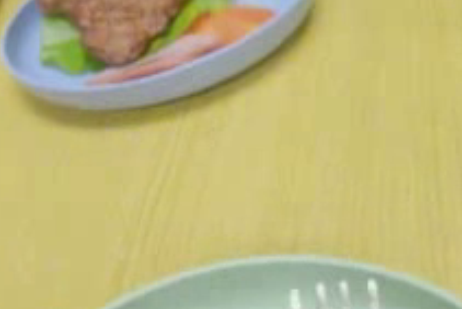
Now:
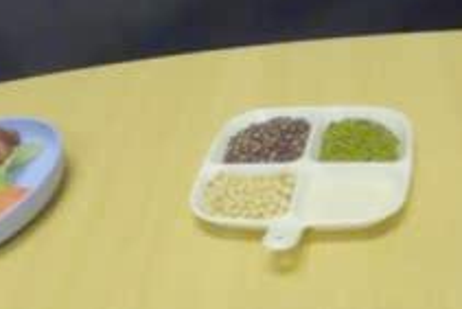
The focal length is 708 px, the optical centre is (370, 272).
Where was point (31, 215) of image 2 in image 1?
[279, 41]
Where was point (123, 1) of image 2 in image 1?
out of view
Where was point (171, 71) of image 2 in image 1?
out of view
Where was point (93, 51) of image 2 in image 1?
out of view
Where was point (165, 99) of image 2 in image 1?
out of view
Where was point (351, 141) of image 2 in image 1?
out of view
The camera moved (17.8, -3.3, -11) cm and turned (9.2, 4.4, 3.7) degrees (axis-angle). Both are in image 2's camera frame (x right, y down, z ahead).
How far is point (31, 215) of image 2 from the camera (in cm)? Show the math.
Same point in image 1: (279, 41)
Lens distortion: too large to triangulate
Depth: about 51.4 cm
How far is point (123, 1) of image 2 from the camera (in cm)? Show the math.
Same point in image 1: out of view, so can't triangulate
Depth: about 80.6 cm
